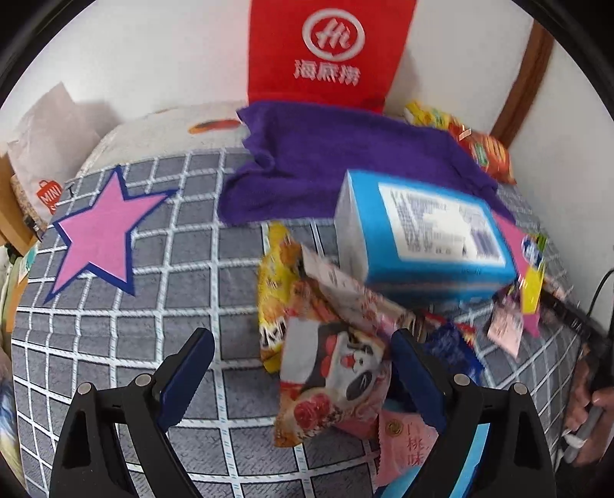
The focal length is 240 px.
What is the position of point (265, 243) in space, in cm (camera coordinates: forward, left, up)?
(18.8, 3.0, 1.8)

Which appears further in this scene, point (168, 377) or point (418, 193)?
point (418, 193)

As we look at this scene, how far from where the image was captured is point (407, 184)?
0.535ft

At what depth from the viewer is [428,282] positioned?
0.140 metres

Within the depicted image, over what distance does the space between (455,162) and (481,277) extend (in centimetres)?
26.3

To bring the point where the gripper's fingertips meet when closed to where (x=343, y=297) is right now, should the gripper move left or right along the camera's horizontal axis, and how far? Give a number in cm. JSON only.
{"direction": "right", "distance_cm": 2.0}

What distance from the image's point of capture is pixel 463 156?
28.9 cm

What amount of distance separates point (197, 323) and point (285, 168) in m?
0.177

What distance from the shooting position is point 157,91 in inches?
11.41

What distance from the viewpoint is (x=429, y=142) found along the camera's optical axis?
1.027 ft

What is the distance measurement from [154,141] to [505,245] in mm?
440

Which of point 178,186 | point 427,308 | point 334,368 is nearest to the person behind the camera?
point 334,368

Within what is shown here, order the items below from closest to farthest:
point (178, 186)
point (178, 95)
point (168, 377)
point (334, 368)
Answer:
point (168, 377), point (334, 368), point (178, 186), point (178, 95)

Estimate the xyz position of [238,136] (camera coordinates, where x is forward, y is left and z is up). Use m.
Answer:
(0.275, 0.086, 0.175)

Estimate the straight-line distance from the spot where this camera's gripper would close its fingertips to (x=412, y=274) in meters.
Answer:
0.072

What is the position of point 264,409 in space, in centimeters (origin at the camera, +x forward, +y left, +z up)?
(12.3, 2.3, -8.7)

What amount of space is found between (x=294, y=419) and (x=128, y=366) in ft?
0.408

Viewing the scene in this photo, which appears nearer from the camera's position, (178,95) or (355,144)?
(355,144)

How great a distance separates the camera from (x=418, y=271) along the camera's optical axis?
128 mm

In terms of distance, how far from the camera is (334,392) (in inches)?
3.26

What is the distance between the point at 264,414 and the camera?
121 mm

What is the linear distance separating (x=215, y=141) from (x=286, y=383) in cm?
29.6

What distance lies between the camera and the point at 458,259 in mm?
134

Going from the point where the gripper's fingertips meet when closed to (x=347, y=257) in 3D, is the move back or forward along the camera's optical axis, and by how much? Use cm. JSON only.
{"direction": "forward", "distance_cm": 3.9}

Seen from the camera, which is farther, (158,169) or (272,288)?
(158,169)

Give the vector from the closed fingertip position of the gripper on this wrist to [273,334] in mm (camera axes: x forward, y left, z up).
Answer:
(0, 16, -5)

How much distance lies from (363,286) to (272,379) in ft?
0.261
